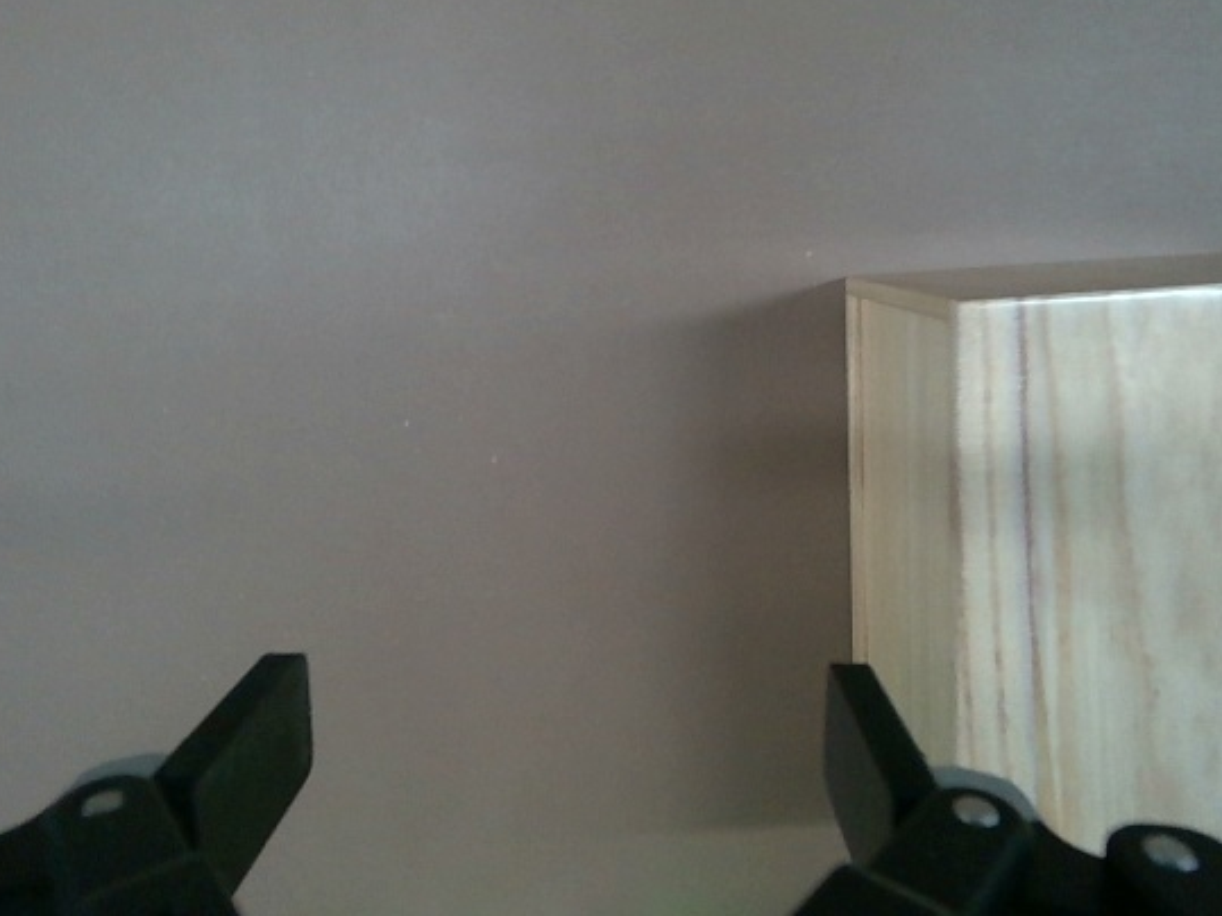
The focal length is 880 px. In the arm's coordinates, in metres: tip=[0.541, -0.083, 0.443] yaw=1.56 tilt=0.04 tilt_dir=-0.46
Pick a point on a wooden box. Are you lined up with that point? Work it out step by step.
Wooden box: pixel (1098, 445)
Where the gripper would land: (620, 391)
Gap right in the picture ≈ 0.223 m
Gap up in the picture ≈ 0.001 m
Picture right, in the arm's axes = (cos(yaw), sin(yaw)) = (cos(1.56), sin(1.56)) = (0.011, 1.000)
Picture up, in the arm's axes = (-sin(yaw), cos(yaw)) = (-1.000, 0.011)
Move = gap right * picture right + gap up * picture up = 0.223 * (0.011, 1.000) + 0.001 * (-1.000, 0.011) = (0.001, 0.223) m
Target = tip + move = (0.541, -0.083) + (0.001, 0.223) = (0.542, 0.140) m
Distance to move = sqrt(0.001^2 + 0.223^2) = 0.223 m
Lined up (within 0.02 m)? 0.223 >= 0.02, so no
